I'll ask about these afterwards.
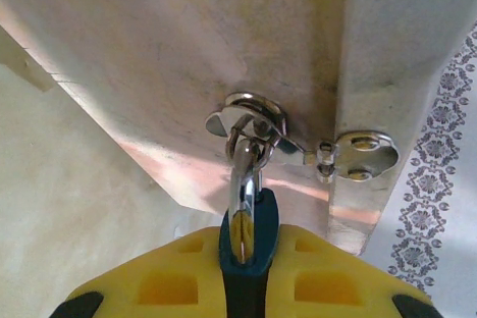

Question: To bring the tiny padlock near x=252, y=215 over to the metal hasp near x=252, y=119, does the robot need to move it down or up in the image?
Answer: up

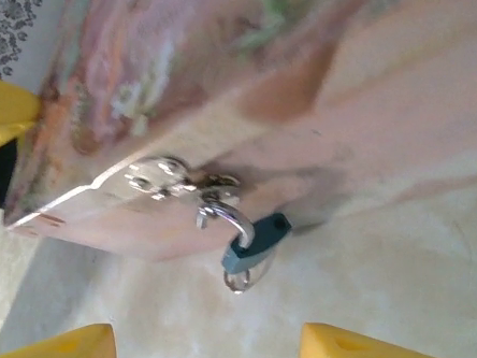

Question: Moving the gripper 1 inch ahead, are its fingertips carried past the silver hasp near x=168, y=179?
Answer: No

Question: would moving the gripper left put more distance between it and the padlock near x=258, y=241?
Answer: Yes

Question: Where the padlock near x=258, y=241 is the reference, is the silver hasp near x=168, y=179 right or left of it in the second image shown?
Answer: left

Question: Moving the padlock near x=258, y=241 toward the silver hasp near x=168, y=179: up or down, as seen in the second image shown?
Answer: up

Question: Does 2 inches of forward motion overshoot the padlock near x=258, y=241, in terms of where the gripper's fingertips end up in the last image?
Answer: No

